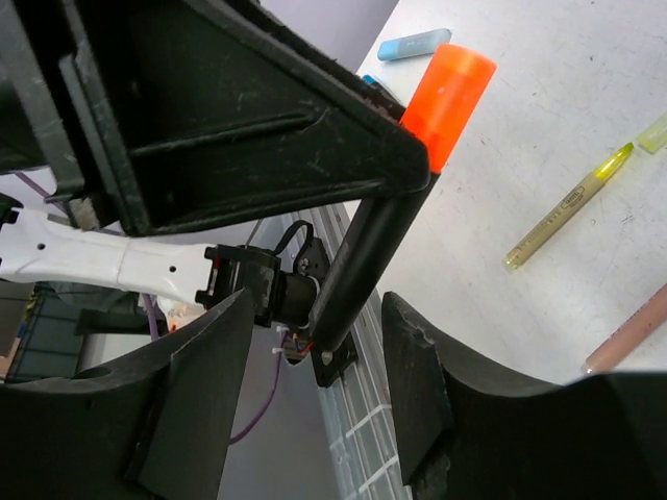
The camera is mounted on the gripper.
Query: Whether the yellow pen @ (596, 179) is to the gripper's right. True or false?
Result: true
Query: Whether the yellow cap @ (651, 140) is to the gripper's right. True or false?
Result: true
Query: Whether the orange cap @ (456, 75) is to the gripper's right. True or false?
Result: true
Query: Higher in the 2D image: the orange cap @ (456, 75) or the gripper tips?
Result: the orange cap @ (456, 75)
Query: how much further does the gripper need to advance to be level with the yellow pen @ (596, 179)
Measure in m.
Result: roughly 0.116 meters
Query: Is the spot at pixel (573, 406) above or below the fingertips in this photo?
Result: below
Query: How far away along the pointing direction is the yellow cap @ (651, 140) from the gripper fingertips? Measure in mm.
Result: roughly 120 millimeters
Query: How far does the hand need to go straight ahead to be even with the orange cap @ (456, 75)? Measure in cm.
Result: roughly 2.5 centimeters
